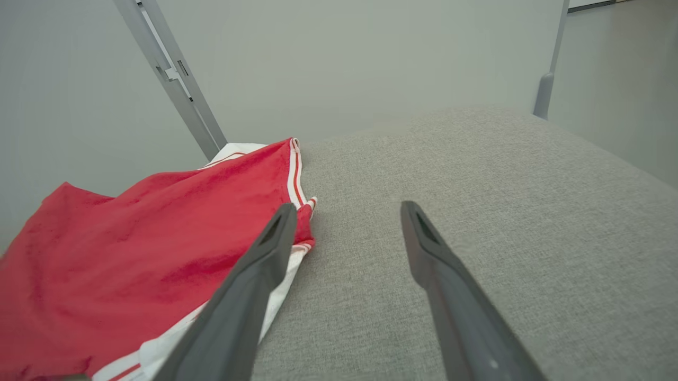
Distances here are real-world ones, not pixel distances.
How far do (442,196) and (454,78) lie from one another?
0.608m

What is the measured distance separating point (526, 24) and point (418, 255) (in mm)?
868

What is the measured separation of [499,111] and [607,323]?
31.7 cm

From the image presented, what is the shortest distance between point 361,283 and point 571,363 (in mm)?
123

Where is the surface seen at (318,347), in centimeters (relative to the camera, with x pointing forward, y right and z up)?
(16.2, -1.2, -9.8)

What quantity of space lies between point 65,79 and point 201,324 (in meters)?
0.857

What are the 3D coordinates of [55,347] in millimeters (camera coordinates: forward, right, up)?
(178, -208, -116)

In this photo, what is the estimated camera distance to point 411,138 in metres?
0.351

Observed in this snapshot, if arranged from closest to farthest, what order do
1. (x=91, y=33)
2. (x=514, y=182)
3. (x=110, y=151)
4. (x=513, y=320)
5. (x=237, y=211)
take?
1. (x=513, y=320)
2. (x=514, y=182)
3. (x=237, y=211)
4. (x=91, y=33)
5. (x=110, y=151)

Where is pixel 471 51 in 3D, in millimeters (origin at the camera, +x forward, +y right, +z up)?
(680, 351, 367)

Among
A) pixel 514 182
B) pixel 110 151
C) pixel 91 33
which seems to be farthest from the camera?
pixel 110 151

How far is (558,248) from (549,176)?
90 mm

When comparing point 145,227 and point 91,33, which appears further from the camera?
point 91,33

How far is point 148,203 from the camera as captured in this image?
0.991ft

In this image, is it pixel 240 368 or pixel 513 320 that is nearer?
pixel 240 368

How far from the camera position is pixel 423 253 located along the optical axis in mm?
83

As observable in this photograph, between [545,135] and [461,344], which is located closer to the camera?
[461,344]

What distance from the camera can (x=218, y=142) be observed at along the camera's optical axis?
72.5 centimetres

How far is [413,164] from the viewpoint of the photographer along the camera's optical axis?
0.973ft

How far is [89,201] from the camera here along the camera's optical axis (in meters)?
0.383

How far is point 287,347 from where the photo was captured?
16.4 cm

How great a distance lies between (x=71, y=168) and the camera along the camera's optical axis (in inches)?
27.52

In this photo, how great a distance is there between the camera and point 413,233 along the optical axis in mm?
91
